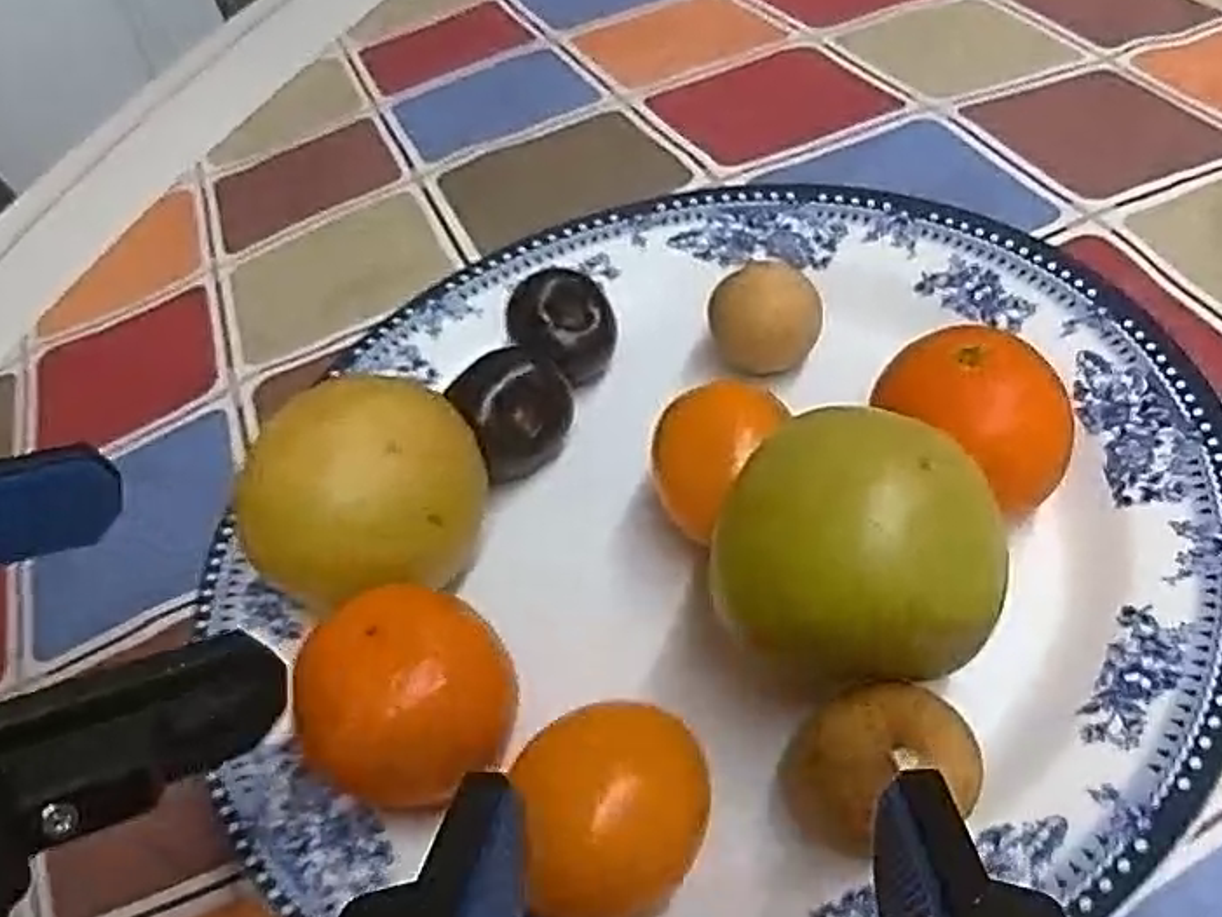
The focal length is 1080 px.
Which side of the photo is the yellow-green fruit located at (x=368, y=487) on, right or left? Left.
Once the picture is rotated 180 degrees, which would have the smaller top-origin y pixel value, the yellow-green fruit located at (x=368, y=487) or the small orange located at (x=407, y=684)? The small orange.
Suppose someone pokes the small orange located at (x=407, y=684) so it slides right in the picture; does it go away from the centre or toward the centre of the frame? Toward the centre.
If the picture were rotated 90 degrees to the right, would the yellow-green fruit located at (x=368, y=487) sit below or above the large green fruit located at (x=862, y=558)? Above.
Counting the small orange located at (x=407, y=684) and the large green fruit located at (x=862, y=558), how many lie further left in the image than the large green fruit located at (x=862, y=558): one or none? One.
